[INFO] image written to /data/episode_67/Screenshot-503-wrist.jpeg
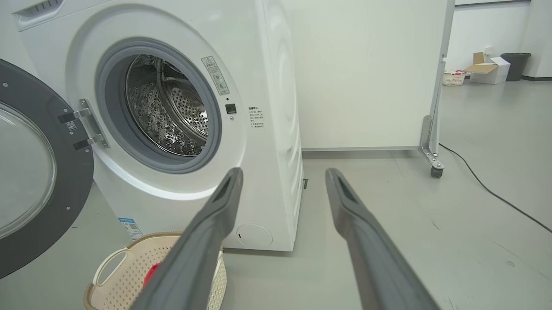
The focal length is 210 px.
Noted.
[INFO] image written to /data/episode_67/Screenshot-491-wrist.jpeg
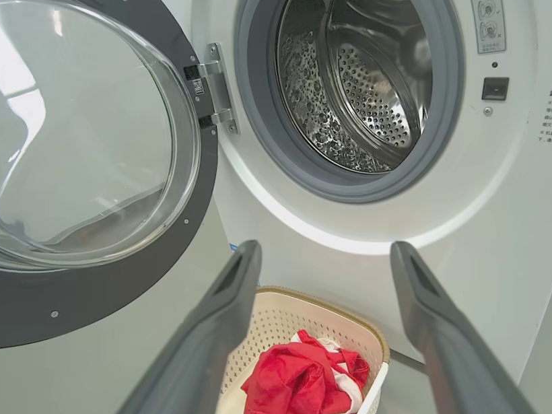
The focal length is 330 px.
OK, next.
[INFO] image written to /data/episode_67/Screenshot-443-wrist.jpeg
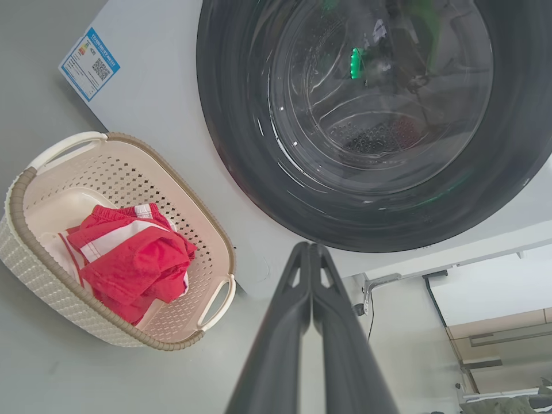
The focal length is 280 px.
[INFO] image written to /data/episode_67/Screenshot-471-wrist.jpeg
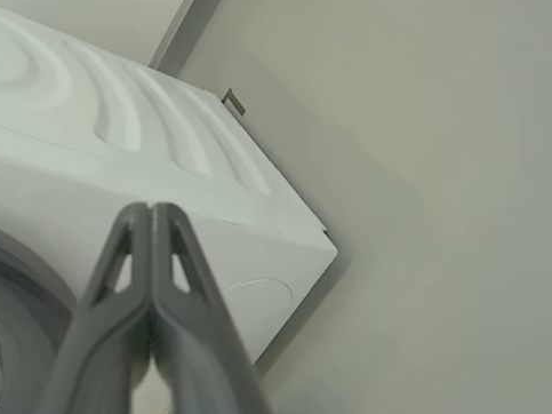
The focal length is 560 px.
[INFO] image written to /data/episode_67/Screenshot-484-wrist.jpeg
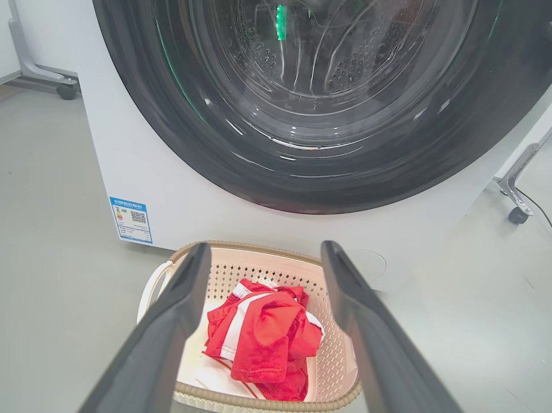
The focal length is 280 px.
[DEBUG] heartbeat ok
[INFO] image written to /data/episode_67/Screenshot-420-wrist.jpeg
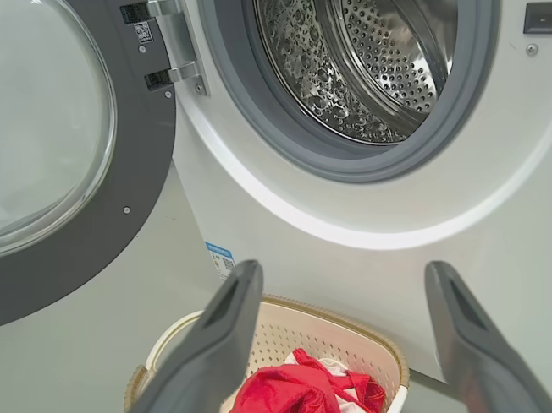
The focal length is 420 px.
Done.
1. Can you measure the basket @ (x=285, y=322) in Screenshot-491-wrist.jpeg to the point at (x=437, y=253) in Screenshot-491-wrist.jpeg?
317 mm
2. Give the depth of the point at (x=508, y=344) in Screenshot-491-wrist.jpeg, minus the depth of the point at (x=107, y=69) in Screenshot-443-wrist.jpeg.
-77 mm
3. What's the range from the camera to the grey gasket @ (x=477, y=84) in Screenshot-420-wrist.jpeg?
351 mm
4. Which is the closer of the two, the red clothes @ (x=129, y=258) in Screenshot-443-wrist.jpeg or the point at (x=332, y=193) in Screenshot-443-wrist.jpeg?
the red clothes @ (x=129, y=258) in Screenshot-443-wrist.jpeg
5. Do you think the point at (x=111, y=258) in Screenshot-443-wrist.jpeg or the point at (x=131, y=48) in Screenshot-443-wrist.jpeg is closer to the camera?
the point at (x=111, y=258) in Screenshot-443-wrist.jpeg
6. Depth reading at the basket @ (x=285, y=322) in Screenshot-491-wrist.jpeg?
602 mm
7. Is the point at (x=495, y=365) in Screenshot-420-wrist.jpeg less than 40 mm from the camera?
no
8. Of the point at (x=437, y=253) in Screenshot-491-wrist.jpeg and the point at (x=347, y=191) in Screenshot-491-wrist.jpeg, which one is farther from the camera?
the point at (x=347, y=191) in Screenshot-491-wrist.jpeg
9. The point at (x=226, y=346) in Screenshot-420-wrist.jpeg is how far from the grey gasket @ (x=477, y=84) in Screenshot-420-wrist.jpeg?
349 mm
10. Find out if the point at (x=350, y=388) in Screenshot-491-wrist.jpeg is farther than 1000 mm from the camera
no
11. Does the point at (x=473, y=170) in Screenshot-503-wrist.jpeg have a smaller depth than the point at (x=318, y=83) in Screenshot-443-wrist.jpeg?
no
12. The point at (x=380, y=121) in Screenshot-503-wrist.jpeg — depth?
1008 mm
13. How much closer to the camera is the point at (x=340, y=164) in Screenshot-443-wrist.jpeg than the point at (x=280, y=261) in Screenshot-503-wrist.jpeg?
203 mm
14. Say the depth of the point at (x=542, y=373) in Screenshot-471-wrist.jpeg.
512 mm
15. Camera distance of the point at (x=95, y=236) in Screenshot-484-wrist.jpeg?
505 mm
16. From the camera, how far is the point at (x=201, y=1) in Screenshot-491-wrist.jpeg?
511 mm
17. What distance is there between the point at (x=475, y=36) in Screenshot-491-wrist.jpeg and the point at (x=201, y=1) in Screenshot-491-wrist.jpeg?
378 mm
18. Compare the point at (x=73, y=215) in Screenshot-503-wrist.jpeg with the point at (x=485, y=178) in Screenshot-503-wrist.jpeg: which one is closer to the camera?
the point at (x=73, y=215) in Screenshot-503-wrist.jpeg
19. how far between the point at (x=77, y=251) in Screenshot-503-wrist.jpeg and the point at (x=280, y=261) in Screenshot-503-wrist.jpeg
823 mm
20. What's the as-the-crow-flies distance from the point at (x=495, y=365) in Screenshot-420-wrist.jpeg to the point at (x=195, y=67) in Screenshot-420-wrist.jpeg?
556 mm
